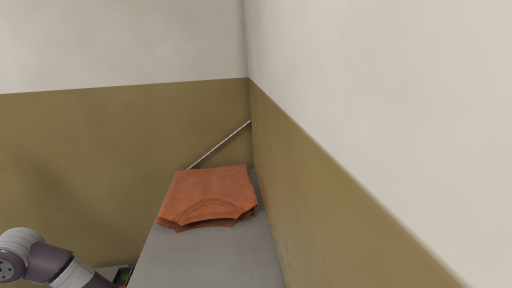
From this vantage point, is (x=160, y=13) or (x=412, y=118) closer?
(x=412, y=118)

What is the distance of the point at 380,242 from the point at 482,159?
8.9 centimetres

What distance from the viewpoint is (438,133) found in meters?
0.110

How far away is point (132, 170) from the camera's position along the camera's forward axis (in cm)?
110.0

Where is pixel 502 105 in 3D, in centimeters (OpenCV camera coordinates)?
(7.3, -1.1, 8.3)

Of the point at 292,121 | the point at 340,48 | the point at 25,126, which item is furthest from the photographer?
the point at 25,126

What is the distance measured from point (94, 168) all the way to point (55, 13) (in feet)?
1.790

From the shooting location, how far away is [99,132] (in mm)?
1042

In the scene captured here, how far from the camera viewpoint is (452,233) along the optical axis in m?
0.107

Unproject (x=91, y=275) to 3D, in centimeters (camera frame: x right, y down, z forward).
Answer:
(-37.0, 29.6, 63.2)

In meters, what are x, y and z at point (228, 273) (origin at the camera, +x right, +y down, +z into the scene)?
(-0.059, 0.278, 0.603)

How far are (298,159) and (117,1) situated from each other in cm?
90.3

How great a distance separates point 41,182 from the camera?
107.6 cm

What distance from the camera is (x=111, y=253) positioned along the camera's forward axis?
1.201m

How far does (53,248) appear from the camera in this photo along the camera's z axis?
1.998 ft

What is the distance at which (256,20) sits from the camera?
0.654 meters

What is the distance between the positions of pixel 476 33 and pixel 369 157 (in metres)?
0.089

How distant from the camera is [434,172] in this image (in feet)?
0.374

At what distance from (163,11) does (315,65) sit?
86.5 cm

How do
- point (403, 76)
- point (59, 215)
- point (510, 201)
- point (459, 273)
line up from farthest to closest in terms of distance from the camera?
point (59, 215) > point (403, 76) > point (459, 273) > point (510, 201)

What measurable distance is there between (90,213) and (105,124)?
38.4 centimetres

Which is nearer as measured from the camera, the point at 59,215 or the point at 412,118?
the point at 412,118

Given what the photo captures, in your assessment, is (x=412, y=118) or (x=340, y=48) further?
(x=340, y=48)
